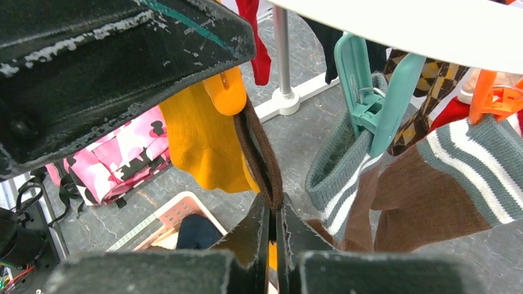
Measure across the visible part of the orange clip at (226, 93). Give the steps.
Real span ≈ 1.4 cm
Endpoints: (211, 100), (244, 87)
Span in pixels = √((244 - 211)² + (100 - 87)²) = 35 px
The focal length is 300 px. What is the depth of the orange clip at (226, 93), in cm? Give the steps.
Distance = focal length · real span / span in pixels = 300 · 1.4 / 35 = 12.0 cm
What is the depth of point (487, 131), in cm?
16.5
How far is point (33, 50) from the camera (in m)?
0.071
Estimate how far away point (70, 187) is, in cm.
55.7
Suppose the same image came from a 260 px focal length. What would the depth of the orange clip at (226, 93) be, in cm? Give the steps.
Distance = focal length · real span / span in pixels = 260 · 1.4 / 35 = 10.4 cm
